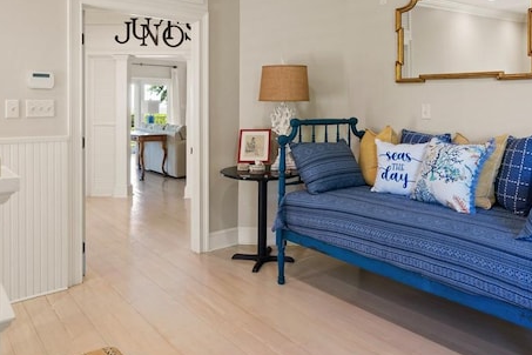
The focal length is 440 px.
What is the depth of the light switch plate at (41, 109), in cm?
284.9
